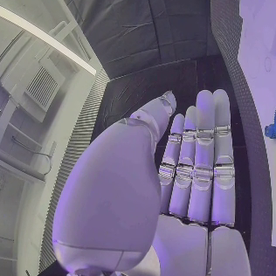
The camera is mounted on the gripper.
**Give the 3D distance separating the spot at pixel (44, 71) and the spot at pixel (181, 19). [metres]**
approximately 1.878 metres

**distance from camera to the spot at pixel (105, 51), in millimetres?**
approximately 1153 millimetres

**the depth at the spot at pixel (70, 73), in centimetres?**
approximately 185.2 centimetres

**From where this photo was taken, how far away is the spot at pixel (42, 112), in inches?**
approximately 58.8 inches

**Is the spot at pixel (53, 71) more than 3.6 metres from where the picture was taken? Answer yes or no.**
no

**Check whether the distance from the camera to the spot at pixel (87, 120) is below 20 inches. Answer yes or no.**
no

